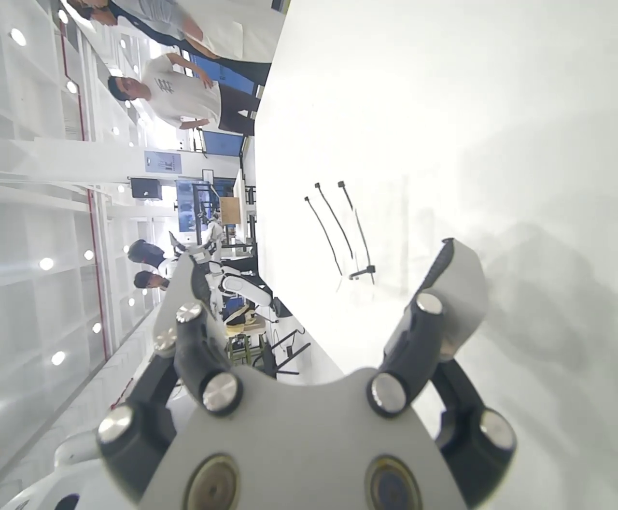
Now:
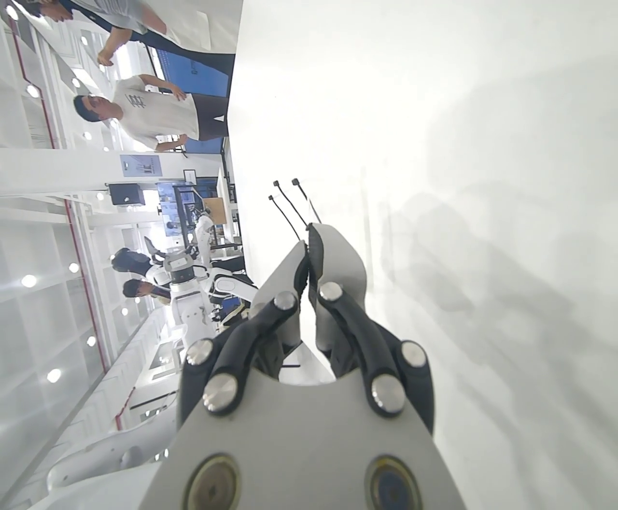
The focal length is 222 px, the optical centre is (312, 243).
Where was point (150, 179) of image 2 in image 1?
[170, 176]
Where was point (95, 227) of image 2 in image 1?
[113, 218]
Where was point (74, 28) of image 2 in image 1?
[115, 32]
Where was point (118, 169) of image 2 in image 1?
[140, 164]
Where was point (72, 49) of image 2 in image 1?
[111, 50]
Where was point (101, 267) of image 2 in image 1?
[114, 256]
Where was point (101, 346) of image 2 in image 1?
[105, 334]
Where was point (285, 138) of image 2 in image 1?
[318, 144]
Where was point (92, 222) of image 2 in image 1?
[111, 213]
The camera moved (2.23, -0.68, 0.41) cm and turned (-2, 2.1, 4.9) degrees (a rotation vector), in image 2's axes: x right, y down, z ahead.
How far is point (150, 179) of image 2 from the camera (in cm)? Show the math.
Match in image 1: (170, 176)
Lens distortion: small
Without the rotation = (170, 176) rotated by (2, -2.1, -4.9) degrees = (151, 179)
Disparity in x = 151 - 150 = 1 px, too small to triangulate
Depth ≈ 421.0 cm
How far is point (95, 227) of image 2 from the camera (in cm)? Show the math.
Match in image 1: (113, 218)
Lens distortion: too large to triangulate
Depth ≈ 450.6 cm
